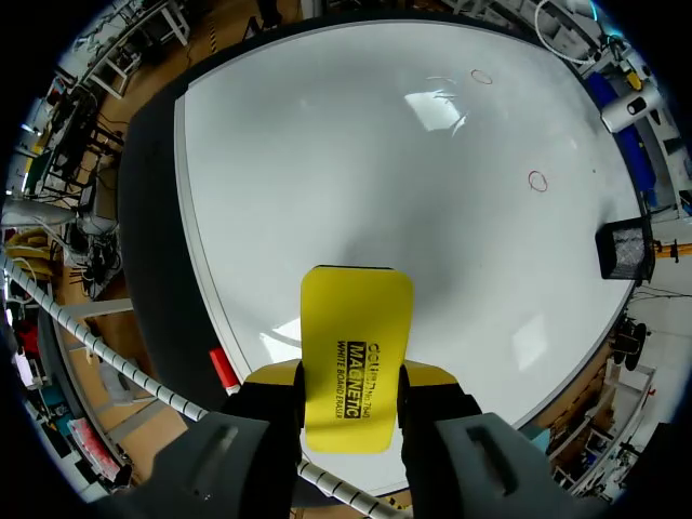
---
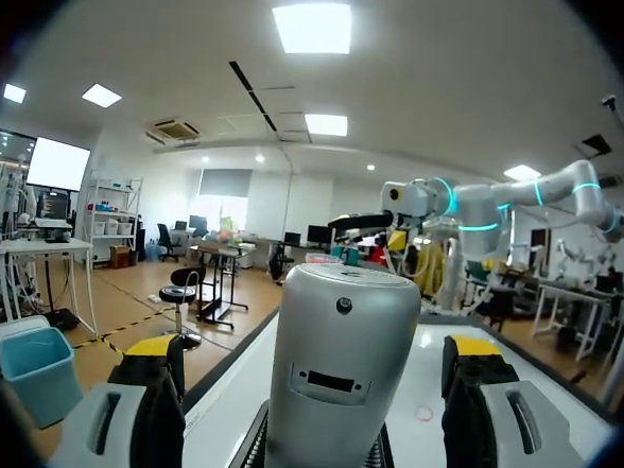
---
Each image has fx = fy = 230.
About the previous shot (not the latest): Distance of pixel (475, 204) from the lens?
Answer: I'd estimate 177 millimetres.
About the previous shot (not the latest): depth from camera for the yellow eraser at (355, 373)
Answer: 91 millimetres.
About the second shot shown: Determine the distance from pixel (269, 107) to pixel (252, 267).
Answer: About 3688 millimetres, straight-line.
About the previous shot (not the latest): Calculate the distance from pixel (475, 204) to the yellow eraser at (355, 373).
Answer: approx 171 millimetres
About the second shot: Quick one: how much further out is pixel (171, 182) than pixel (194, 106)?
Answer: The gap is 2216 millimetres.
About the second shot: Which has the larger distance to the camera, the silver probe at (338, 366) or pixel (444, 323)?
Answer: It would be pixel (444, 323).
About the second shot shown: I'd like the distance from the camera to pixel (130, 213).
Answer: Around 3443 millimetres.
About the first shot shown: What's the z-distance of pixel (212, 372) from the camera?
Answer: Estimated at 171 millimetres.
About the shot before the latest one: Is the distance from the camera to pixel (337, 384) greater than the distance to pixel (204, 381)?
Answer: no
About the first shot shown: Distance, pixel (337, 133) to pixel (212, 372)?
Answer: Looks like 251 millimetres.
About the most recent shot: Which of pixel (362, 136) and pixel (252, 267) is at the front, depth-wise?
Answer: Pixel (362, 136), it seems.
